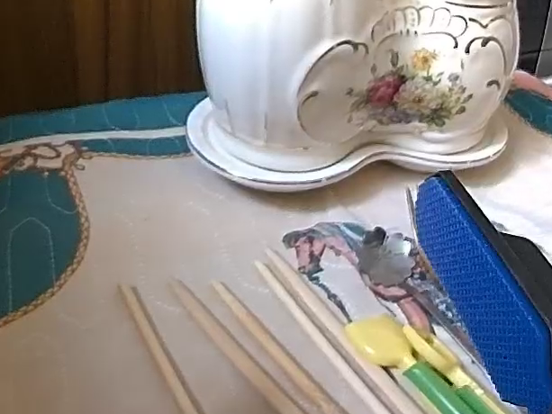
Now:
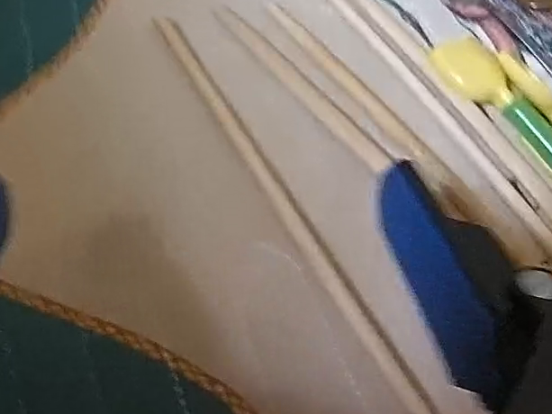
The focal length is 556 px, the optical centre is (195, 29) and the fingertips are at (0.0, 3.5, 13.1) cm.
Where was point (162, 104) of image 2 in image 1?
[115, 350]
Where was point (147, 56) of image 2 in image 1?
[107, 312]
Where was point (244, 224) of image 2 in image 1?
out of view
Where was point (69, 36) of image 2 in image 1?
[46, 287]
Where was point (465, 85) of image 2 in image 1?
[373, 353]
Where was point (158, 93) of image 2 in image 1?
[114, 341]
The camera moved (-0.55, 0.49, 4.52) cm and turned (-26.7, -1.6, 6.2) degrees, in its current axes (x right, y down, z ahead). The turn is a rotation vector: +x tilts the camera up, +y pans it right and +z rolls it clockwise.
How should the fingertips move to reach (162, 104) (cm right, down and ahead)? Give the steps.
In image 1: (115, 350)
Lens distortion: too large to triangulate
Depth by eye ≈ 16.9 cm
Right of the camera = (x - centre x) * depth / focal length = (162 - 195) * 16.9 / 556 = -1.0 cm
Down from the camera = (y - centre y) * depth / focal length = (104 - 29) * 16.9 / 556 = 2.3 cm
From the fingertips = (right, down, depth) - fingertips = (-1.0, 2.3, 16.9) - (0.0, 3.5, 13.1) = (-1.0, -1.2, 3.8) cm
Between the fingers? no
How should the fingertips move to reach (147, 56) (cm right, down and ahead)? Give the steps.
In image 1: (107, 312)
Lens distortion: too large to triangulate
Depth by eye ≈ 18.3 cm
Right of the camera = (x - centre x) * depth / focal length = (147 - 195) * 18.3 / 556 = -1.6 cm
Down from the camera = (y - centre y) * depth / focal length = (56 - 29) * 18.3 / 556 = 0.9 cm
From the fingertips = (right, down, depth) - fingertips = (-1.6, 0.9, 18.3) - (0.0, 3.5, 13.1) = (-1.6, -2.6, 5.2) cm
Between the fingers? no
